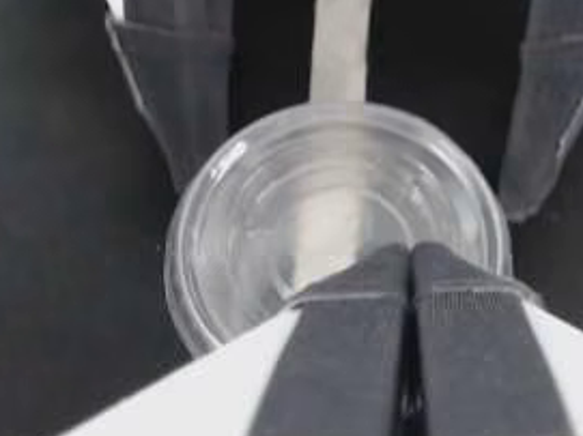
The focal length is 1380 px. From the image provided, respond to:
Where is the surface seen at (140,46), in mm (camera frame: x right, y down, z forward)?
(-19, -22, 181)

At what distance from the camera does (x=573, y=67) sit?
16.9 cm

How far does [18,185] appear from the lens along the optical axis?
21.7 centimetres

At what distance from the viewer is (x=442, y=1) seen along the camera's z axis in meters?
0.231

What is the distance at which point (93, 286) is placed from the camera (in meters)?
0.210

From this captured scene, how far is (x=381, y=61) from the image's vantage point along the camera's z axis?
0.226 metres

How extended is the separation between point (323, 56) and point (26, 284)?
60 mm

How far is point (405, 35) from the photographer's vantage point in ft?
0.748

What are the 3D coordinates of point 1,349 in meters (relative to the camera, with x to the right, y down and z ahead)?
(-0.042, 0.019, 0.207)

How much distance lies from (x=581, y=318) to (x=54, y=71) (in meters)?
0.093

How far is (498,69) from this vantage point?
0.739 feet

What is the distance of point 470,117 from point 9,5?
78 mm

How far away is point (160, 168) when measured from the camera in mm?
219

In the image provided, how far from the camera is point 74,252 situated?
0.213 m

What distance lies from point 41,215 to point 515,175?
0.249 ft

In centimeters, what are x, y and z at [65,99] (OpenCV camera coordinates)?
(-3.6, -1.9, 22.4)
